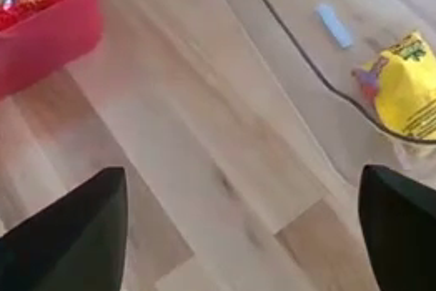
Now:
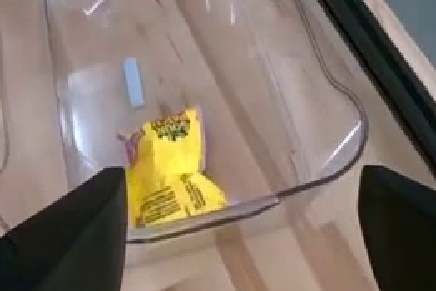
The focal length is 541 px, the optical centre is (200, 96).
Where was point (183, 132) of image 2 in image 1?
[421, 51]
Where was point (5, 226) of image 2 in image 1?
[268, 180]
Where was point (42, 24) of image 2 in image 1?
out of view
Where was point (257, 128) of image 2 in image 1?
out of view
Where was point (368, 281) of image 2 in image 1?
out of view
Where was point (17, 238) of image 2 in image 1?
on the gripper
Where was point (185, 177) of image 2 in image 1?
out of view
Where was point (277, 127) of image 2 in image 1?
out of view
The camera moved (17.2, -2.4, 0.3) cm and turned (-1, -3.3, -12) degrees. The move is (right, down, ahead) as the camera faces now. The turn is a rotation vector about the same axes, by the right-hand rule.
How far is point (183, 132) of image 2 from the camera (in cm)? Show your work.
Match in image 1: (421, 51)
Lens distortion: small
Without the rotation = (421, 51) rotated by (1, 3.3, 12) degrees = (464, 92)
Parallax in x = 464 - 183 = 281 px
Pixels from centre = 464 - 200 = 264 px
Depth = (focal length * move right - pixels from centre * move ahead) / parallax = (541 * 17.2 - 264 * 0.3) / 281 = (9305.2 - 79.2) / 281 = 9226 / 281 = 32.8 cm
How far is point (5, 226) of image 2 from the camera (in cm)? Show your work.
Match in image 1: (268, 180)
Lens distortion: small
Without the rotation = (268, 180) rotated by (1, 3.3, 12) degrees = (281, 187)
Parallax in x = 281 - 5 = 276 px
Pixels from centre = 281 - 200 = 81 px
Depth = (focal length * move right - pixels from centre * move ahead) / parallax = (541 * 17.2 - 81 * 0.3) / 276 = (9305.2 - 24.3) / 276 = 9280.9 / 276 = 33.6 cm
